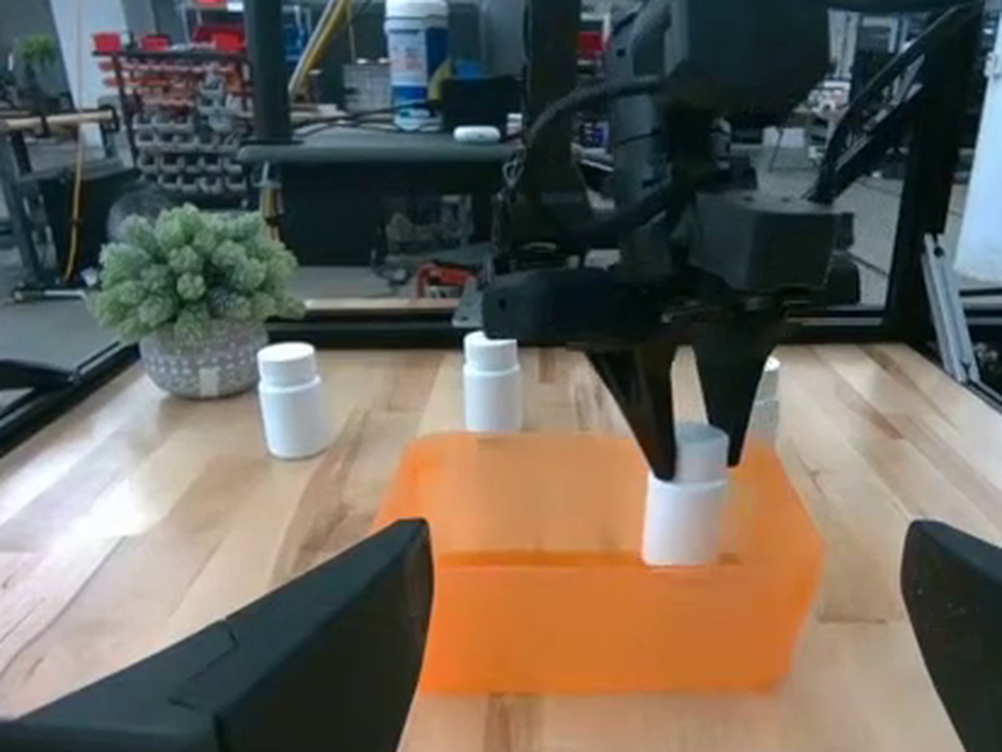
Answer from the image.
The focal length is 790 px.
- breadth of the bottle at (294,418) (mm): 42
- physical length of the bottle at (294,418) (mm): 82
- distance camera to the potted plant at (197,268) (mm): 604
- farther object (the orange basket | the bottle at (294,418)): bottle
